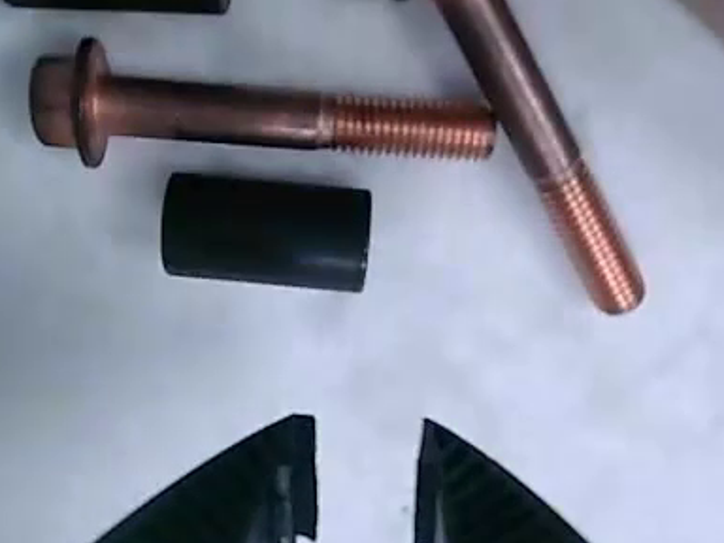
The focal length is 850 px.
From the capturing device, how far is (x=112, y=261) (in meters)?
0.154

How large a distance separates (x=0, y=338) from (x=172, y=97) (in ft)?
0.189

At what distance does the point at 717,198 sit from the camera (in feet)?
0.496

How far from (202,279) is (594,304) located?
71 mm

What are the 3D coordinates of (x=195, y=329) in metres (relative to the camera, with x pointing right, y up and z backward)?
(-0.031, -0.011, -0.158)

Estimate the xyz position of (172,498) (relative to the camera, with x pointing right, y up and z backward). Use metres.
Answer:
(-0.025, -0.030, -0.112)

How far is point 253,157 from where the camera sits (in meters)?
0.149

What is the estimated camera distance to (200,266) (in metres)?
0.144

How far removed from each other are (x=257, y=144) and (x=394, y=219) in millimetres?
28

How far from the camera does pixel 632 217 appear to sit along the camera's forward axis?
15.2 centimetres

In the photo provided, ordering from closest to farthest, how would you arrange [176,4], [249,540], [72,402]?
1. [249,540]
2. [176,4]
3. [72,402]

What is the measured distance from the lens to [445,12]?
135 mm

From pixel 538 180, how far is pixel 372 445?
0.061 m

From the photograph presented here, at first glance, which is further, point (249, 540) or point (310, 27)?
point (310, 27)

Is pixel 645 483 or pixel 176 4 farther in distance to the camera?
pixel 645 483

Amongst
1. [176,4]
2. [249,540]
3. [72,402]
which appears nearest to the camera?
[249,540]

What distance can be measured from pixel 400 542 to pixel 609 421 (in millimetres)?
49

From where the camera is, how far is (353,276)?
0.470ft

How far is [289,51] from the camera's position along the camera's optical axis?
14.4cm

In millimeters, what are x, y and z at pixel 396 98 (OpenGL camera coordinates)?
(6, 29, -143)

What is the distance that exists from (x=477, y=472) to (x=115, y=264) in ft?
0.250

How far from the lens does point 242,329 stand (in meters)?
0.158
